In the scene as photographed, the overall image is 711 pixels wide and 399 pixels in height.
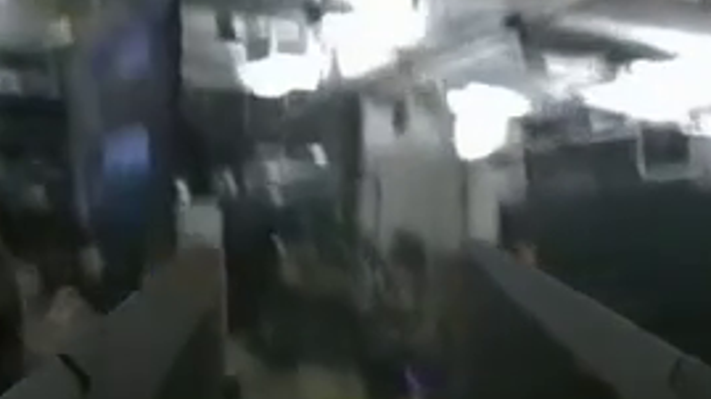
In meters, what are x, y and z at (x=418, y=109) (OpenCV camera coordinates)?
(0.348, -0.519, 4.918)

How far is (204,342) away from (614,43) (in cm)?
510.2

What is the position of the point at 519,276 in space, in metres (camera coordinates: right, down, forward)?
(0.018, 0.008, 0.097)

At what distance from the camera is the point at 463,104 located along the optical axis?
4.917 metres

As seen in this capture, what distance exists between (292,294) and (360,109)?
1.116 m

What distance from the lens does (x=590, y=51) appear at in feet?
16.124

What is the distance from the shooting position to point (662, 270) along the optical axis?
4.327 m

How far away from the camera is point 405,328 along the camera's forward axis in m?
4.825

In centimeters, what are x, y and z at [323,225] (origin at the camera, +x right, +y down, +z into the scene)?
(-19.1, 14.1, 486.3)

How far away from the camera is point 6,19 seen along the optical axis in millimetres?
4336

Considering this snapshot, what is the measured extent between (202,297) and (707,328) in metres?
4.414

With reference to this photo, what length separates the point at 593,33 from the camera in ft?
15.957

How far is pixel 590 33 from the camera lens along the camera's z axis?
4.874 meters

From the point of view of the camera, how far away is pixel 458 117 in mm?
4917

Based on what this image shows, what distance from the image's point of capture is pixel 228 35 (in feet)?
15.316
